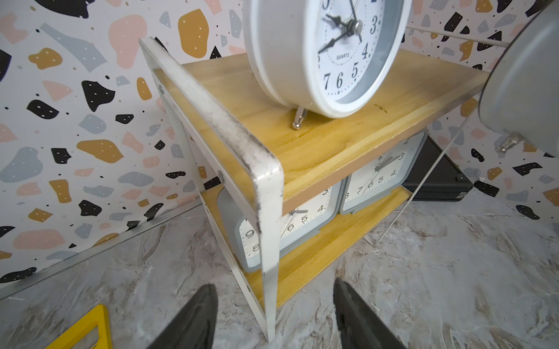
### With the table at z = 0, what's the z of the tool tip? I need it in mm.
295

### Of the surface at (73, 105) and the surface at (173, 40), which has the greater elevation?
surface at (173, 40)

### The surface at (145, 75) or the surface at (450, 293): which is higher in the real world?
surface at (145, 75)

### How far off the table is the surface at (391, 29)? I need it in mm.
377

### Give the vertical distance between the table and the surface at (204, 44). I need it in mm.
306

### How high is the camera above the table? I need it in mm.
398

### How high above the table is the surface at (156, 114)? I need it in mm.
214

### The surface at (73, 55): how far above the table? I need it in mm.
316

